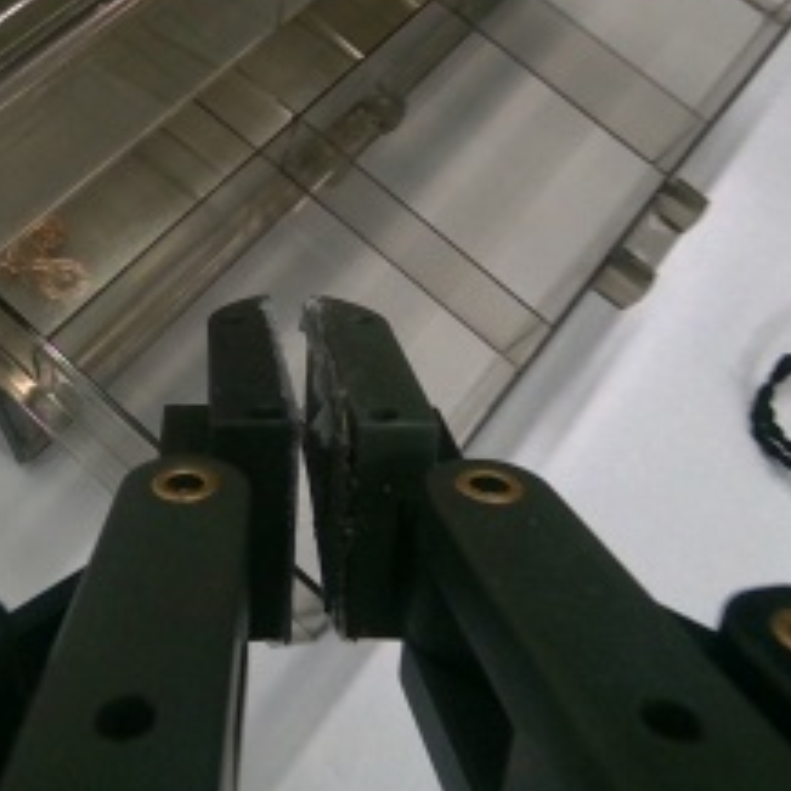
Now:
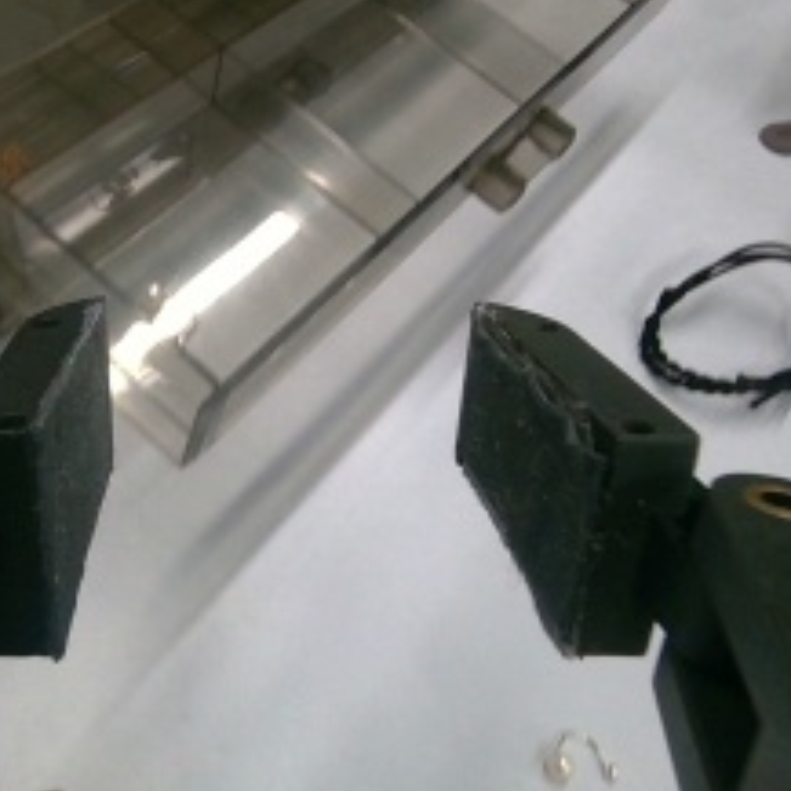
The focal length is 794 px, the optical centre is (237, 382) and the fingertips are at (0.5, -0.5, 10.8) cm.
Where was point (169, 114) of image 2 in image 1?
[244, 188]
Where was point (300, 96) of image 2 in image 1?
[368, 136]
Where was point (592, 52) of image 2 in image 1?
[732, 102]
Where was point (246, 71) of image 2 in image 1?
[312, 132]
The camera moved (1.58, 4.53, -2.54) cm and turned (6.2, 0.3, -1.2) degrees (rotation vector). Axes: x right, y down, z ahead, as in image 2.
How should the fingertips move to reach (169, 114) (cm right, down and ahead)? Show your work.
Same point in image 1: (244, 188)
Lens distortion: small
With the camera's turn undone = (244, 188) rotated by (-6.2, -0.3, 1.2) degrees = (243, 277)
Parallax in y = 277 − 114 = 163 px
Pixels from centre = 277 − 382 = -105 px
Depth = (focal length × move down − pixels from centre × move ahead) / parallax = (794 × 4.53 − (-105) × (-2.54)) / 163 = (3596.82 − 266.7) / 163 = 3330.12 / 163 = 20.4 cm
Right of the camera = (x − centre x) × depth / focal length = (169 − 237) × 20.4 / 794 = -1.7 cm
Down from the camera = (y − centre y) × depth / focal length = (114 − 382) × 20.4 / 794 = -6.9 cm
Offset = (right, down, depth) − fingertips = (-1.7, -6.9, 20.4) − (0.5, -0.5, 10.8) = (-2.2, -6.4, 9.6) cm
Is that point where the fingertips would close? no
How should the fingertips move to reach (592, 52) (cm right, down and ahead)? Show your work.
Same point in image 1: (732, 102)
Lens distortion: small
With the camera's turn undone = (732, 102) rotated by (-6.2, -0.3, 1.2) degrees = (716, 206)
Parallax in y = 206 − 52 = 154 px
Pixels from centre = 206 − 382 = -176 px
Depth = (focal length × move down − pixels from centre × move ahead) / parallax = (794 × 4.53 − (-176) × (-2.54)) / 154 = (3596.82 − 447.04) / 154 = 3149.78 / 154 = 20.5 cm
Right of the camera ≈ 9.3 cm
Down from the camera ≈ -8.6 cm
Offset = (right, down, depth) − fingertips = (9.3, -8.6, 20.5) − (0.5, -0.5, 10.8) = (8.8, -8.1, 9.7) cm
Is that point where the fingertips would close? no
